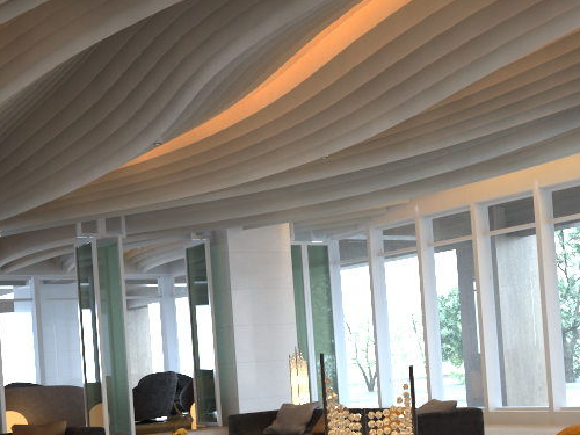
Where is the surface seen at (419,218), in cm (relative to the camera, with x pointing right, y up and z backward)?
(216, -1, -1727)

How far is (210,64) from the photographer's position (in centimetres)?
858

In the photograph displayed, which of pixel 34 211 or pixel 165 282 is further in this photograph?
pixel 165 282

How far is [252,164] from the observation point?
12929 millimetres

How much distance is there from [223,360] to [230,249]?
190cm

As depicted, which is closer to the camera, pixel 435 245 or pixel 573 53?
pixel 573 53

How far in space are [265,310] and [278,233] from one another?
139 centimetres

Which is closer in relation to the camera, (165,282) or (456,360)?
(456,360)

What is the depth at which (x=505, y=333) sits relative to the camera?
15.7 meters

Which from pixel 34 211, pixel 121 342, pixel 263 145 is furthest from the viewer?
pixel 121 342

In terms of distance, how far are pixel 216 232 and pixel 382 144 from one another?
20.5ft

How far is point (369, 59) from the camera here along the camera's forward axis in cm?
976

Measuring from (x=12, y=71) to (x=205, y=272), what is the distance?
950 cm

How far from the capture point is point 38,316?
23.4 meters

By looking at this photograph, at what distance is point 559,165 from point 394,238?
13.8 ft

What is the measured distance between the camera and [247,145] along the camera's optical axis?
12408 millimetres

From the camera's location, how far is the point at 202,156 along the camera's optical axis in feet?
43.5

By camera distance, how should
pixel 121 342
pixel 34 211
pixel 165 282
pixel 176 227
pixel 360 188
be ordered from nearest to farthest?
pixel 360 188 < pixel 34 211 < pixel 121 342 < pixel 176 227 < pixel 165 282

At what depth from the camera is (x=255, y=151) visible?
41.3ft

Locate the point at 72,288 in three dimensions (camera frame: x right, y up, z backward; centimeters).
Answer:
(-493, -165, -2420)

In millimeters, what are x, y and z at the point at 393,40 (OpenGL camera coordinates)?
(922, 1551, -9256)

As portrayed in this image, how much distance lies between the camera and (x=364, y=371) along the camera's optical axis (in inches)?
739

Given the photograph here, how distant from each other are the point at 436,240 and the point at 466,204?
1.10 metres
